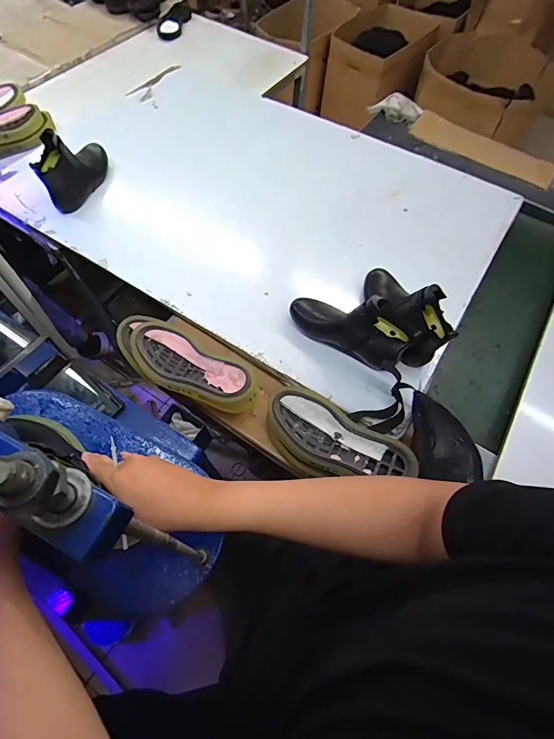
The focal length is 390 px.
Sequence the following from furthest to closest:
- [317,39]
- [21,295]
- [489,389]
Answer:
[317,39]
[21,295]
[489,389]

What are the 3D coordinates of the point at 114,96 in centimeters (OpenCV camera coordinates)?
(-51.4, -86.5, 122.5)

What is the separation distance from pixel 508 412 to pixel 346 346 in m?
0.375

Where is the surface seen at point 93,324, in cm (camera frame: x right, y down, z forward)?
(-73.4, -18.0, 154.6)

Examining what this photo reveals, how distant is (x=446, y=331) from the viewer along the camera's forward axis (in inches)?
26.51

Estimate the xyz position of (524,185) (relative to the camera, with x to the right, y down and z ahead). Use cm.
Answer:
(74.3, -55.2, 116.2)

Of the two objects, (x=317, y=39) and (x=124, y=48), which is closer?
(x=124, y=48)

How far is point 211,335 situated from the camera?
31.22 inches

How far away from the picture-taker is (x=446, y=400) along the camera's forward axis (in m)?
0.820

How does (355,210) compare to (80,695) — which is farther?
(355,210)

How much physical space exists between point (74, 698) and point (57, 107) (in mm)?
1439

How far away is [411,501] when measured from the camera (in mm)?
407

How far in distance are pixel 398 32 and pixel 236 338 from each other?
88.06 inches

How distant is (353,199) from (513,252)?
17.37 inches

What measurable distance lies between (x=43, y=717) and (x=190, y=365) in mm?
493

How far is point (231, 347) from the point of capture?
0.782 metres

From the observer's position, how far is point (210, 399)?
0.675 metres

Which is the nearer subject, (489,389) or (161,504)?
(161,504)

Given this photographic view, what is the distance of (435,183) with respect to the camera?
988 millimetres

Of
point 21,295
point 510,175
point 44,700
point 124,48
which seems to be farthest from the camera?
point 124,48

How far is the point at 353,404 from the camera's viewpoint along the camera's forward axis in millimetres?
730

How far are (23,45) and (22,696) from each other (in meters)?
1.892

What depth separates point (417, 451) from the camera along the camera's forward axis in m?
0.673
